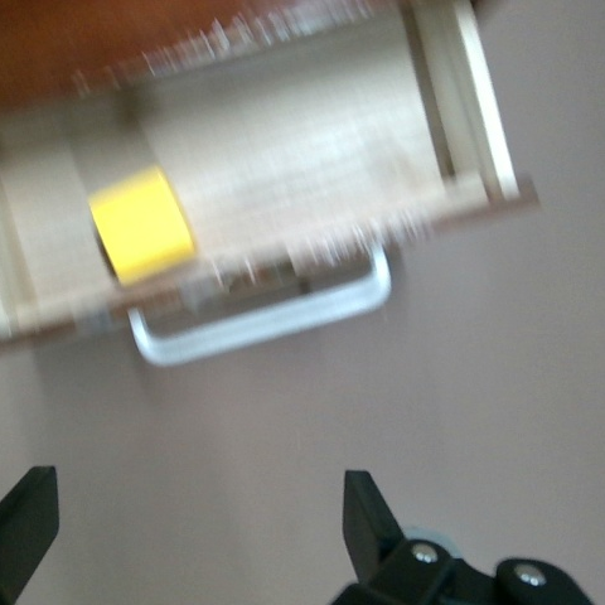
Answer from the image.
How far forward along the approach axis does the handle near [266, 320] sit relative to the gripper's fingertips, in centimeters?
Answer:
22.5
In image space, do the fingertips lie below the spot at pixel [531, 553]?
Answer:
no
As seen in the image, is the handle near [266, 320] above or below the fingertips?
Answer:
above
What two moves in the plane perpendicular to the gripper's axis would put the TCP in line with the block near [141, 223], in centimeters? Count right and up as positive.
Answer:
-4.5, 9.2
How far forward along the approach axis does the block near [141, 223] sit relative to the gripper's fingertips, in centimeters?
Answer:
13.9
